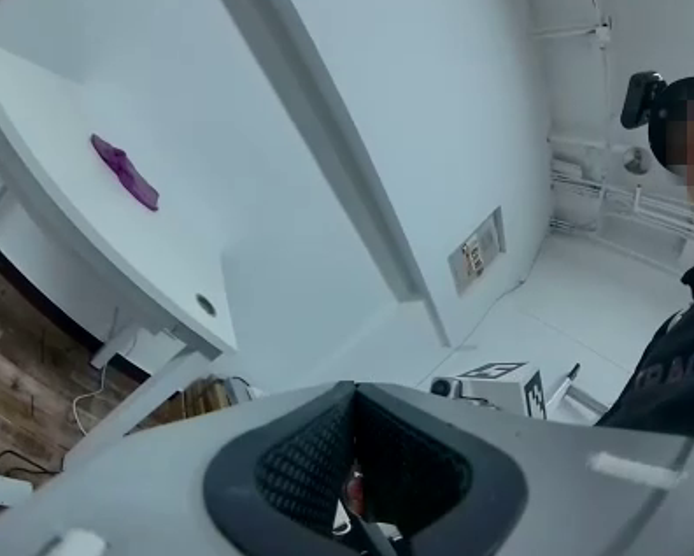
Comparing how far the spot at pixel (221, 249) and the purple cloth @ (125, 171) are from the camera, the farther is the spot at pixel (221, 249).
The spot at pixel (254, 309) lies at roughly forty-six inches from the camera.
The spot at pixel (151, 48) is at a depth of twenty-two inches.
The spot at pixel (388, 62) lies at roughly thirty-two inches from the camera.
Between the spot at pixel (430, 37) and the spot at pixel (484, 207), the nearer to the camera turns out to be the spot at pixel (430, 37).
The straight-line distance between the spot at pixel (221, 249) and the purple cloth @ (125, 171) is twenty inches.
